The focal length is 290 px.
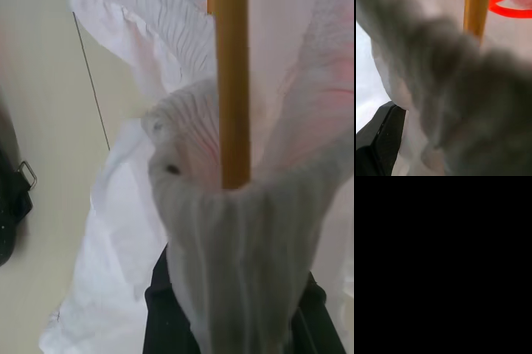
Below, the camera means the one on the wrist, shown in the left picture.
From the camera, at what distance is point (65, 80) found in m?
0.307

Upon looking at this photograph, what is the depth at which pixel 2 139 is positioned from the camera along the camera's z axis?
1.323ft

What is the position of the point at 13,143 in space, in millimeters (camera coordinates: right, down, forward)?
(-209, -43, 385)

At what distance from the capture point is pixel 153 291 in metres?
0.069

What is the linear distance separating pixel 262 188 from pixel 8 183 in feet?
1.172

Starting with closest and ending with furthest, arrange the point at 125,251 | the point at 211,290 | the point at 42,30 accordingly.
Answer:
the point at 211,290, the point at 125,251, the point at 42,30

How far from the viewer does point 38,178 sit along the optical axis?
35.5 cm

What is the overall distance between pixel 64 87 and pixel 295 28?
243 millimetres

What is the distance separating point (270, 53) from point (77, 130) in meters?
0.214

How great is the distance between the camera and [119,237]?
213 mm

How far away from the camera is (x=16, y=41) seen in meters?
0.362

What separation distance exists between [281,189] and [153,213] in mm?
133

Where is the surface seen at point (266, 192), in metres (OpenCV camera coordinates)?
(0.023, 0.004, 0.073)

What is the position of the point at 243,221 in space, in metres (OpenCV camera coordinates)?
(0.015, 0.010, 0.064)

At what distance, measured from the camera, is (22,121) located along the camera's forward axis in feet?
1.206

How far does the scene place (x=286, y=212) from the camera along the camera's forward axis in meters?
0.073

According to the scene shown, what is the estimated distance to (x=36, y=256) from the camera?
1.220 feet

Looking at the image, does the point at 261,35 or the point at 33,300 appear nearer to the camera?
the point at 261,35

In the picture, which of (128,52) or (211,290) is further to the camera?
(128,52)

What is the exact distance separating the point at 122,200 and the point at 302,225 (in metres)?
0.155

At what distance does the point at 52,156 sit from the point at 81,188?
2.35 inches

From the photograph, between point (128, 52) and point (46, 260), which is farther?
point (46, 260)

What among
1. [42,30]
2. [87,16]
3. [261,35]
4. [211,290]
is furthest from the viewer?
[42,30]
